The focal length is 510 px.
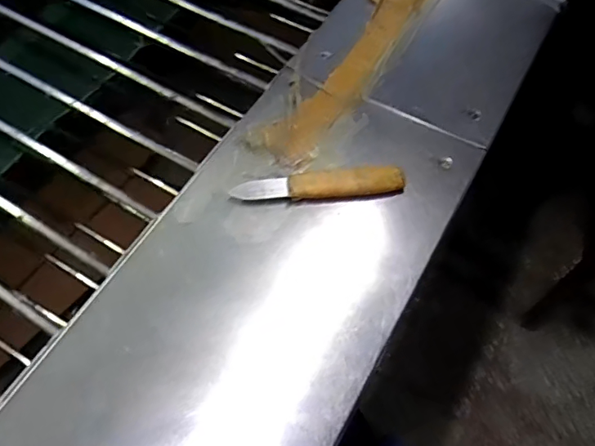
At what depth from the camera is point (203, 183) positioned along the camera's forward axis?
0.498m

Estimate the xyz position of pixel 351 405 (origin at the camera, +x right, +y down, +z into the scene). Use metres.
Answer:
(0.042, 0.140, 0.390)

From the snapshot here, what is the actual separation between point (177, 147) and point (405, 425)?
865 millimetres

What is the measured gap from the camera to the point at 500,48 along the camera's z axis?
57.9cm

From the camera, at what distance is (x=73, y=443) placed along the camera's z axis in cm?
37.5

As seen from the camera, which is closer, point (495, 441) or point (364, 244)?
point (364, 244)

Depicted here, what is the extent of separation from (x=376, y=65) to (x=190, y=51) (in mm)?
238

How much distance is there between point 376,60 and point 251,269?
0.950 feet

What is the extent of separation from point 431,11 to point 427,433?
0.815 meters

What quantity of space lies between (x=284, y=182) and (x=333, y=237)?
2.80 inches

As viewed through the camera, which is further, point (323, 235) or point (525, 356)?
point (525, 356)

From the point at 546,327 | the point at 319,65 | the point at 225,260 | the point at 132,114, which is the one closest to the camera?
the point at 225,260

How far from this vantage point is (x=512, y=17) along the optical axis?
60.5 cm

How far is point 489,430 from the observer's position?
1050 mm

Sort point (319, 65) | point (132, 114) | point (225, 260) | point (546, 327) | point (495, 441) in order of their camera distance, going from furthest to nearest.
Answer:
point (132, 114) > point (546, 327) > point (495, 441) > point (319, 65) > point (225, 260)

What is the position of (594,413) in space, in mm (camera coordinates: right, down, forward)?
(623, 400, 1071)

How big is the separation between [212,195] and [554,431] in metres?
0.951

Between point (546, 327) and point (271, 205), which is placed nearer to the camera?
point (271, 205)

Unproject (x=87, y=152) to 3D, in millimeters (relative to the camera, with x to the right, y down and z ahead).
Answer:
(-440, -148, 1063)

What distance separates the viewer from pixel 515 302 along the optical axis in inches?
47.39

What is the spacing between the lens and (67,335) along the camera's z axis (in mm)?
428

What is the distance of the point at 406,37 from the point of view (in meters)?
0.598

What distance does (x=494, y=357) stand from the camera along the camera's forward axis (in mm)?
1127
